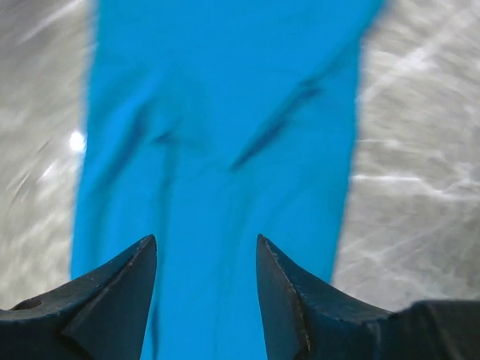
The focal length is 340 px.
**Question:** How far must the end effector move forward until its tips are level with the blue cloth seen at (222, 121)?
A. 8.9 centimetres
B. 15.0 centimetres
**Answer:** B.

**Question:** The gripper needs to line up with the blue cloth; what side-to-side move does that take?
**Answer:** right: 0.9 centimetres

